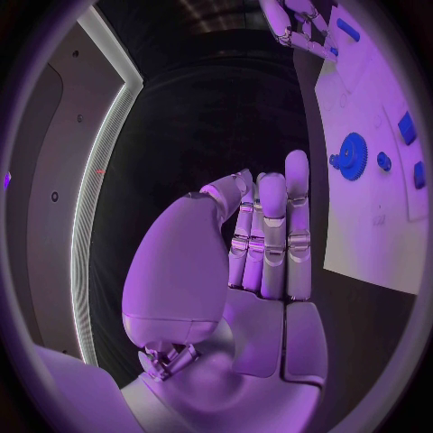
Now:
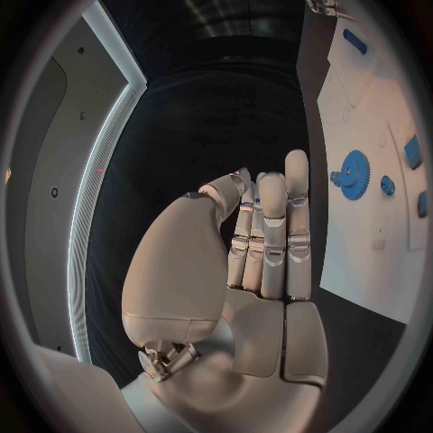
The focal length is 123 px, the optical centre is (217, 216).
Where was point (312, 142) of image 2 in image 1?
[311, 130]
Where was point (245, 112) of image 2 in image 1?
[243, 105]
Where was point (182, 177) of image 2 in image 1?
[182, 172]
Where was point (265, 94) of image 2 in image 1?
[262, 87]
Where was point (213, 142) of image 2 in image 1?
[212, 137]
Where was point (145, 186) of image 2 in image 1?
[146, 184]
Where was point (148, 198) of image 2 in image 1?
[149, 196]
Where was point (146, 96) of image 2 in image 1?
[143, 94]
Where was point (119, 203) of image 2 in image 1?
[120, 203]
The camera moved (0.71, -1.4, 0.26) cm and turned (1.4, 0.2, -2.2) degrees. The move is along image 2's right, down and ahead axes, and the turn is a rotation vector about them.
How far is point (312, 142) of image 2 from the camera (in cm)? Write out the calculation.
Match in image 1: (311, 130)
Lens distortion: too large to triangulate
Depth ≈ 25.8 cm
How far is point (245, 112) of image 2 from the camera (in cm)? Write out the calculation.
Match in image 1: (243, 105)
Lens distortion: too large to triangulate
Depth ≈ 71.2 cm
